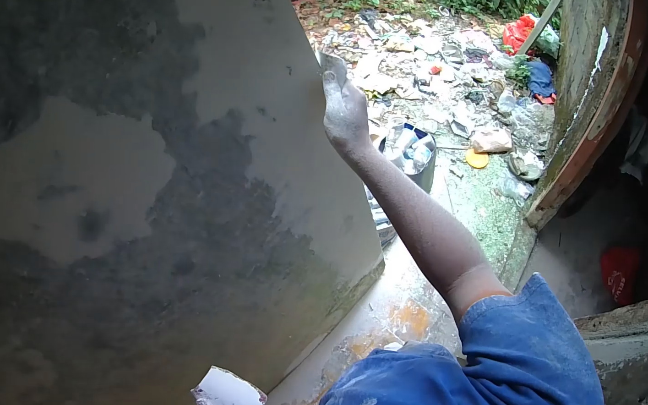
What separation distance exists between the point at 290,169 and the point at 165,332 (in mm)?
356

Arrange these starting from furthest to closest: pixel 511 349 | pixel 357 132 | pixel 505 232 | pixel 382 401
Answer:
pixel 505 232, pixel 357 132, pixel 382 401, pixel 511 349

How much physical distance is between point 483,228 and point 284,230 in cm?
137.1

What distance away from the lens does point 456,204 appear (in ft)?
5.135

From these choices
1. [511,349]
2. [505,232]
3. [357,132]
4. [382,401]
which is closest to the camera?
[511,349]

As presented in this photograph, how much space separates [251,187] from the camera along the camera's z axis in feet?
1.293

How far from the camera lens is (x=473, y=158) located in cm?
165.9

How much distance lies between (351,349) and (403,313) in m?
0.335

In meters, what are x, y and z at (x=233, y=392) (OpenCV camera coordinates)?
(-0.120, 0.265, 0.312)

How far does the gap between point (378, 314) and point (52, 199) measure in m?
1.479

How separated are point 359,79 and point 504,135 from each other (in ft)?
3.932

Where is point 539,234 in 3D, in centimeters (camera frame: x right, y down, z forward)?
(130.8, 13.6, 131.7)

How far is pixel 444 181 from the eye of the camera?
5.356 ft

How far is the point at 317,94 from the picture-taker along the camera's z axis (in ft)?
1.294

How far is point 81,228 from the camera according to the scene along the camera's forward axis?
0.211 m

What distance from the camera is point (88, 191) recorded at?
0.205 metres

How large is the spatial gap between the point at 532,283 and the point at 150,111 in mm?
412

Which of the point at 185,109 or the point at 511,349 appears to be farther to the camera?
the point at 185,109

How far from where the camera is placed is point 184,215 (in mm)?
323

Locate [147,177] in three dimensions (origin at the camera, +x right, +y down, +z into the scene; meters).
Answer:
(-0.186, -0.031, 0.257)

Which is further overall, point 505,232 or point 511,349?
point 505,232

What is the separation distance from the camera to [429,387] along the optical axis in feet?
0.696

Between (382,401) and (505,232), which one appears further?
(505,232)
